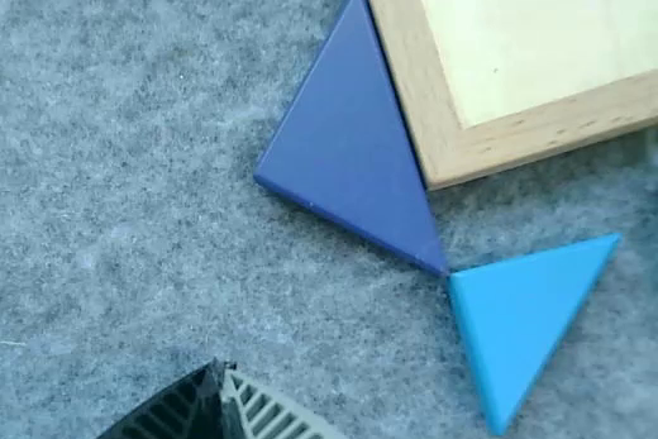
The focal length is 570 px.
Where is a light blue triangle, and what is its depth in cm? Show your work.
Location: (518, 314)
Edge pixels: (456, 273), (562, 337)
Size in pixels = √((562 − 456)² + (337 − 273)²) = 124 px
Physical size ≈ 2.3 cm
Depth = focal length × physical size / size in pixels = 570 × 2.3 / 124 = 10.6 cm
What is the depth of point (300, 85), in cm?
12.5
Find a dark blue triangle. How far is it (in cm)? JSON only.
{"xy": [354, 154], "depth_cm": 12.2}
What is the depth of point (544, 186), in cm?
12.3
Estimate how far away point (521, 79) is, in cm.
12.2
